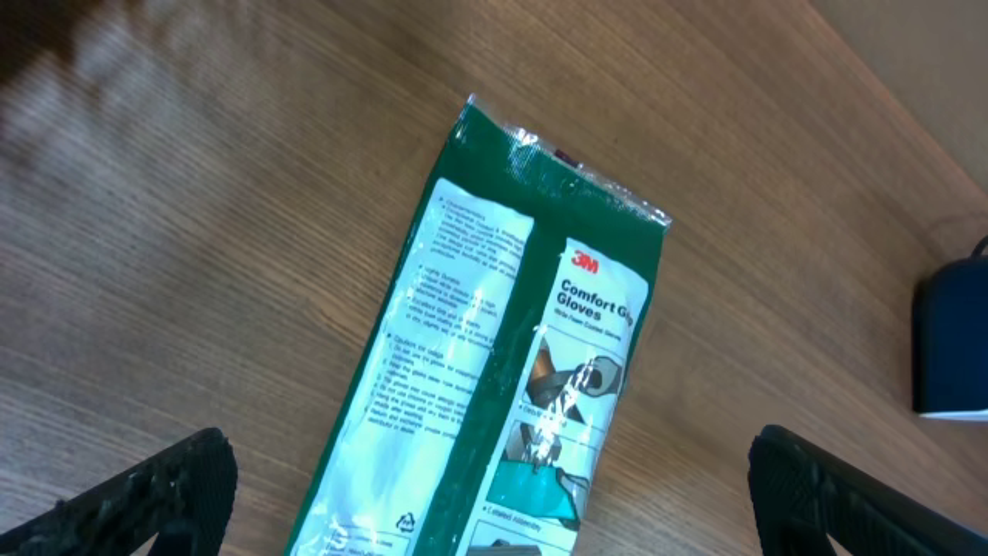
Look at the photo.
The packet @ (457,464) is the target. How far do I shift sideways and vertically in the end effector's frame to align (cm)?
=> Go 1.6 centimeters left and 9.9 centimeters down.
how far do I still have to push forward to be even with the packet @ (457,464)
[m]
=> 0.092 meters forward.
